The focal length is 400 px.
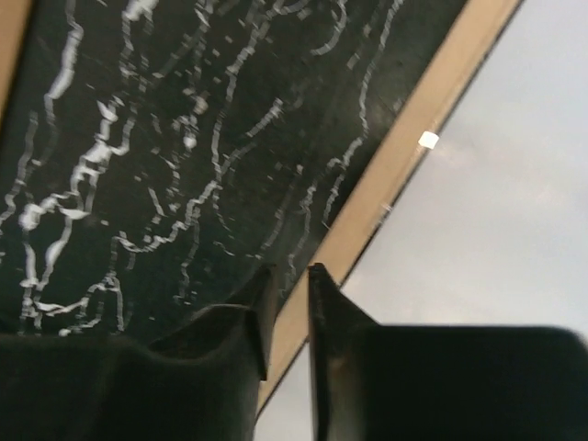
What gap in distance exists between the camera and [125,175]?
255 millimetres

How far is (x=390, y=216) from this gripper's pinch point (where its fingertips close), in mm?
93

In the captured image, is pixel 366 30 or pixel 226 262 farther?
pixel 226 262

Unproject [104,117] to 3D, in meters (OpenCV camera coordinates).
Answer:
(-0.118, -0.064, 0.252)

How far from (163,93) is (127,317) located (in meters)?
0.150

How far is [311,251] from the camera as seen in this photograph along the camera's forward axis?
0.772ft

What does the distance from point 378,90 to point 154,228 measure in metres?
0.159

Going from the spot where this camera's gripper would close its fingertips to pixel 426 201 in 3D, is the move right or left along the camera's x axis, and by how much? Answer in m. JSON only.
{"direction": "right", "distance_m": 0.074}

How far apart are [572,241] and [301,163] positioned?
0.151m

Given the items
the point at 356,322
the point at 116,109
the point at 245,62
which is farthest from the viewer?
the point at 116,109

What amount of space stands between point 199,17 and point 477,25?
149 millimetres

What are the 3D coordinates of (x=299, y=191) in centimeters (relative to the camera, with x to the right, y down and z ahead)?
(0.4, -1.7, 23.1)

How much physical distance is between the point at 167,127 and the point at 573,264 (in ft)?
0.790

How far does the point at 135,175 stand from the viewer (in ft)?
0.832

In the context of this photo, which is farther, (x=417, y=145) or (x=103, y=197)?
(x=103, y=197)

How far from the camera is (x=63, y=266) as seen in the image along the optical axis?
0.278 m

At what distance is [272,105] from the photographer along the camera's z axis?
22.6 centimetres

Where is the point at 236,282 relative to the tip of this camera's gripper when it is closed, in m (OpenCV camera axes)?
(-0.034, 0.020, 0.101)

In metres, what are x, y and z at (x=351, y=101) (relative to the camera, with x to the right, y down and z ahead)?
(0.031, -0.065, 0.216)

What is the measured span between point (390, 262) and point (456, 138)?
0.250 ft

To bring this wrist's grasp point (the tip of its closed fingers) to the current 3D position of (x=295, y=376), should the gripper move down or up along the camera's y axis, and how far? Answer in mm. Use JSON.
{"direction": "down", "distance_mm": 80}

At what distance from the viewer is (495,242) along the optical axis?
210mm

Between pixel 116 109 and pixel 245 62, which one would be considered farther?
pixel 116 109

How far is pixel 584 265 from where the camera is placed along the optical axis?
0.202m

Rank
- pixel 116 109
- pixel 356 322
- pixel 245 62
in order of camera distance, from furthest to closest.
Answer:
pixel 116 109 → pixel 245 62 → pixel 356 322

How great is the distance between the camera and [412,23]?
20.3cm

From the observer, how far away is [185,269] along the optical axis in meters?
0.257
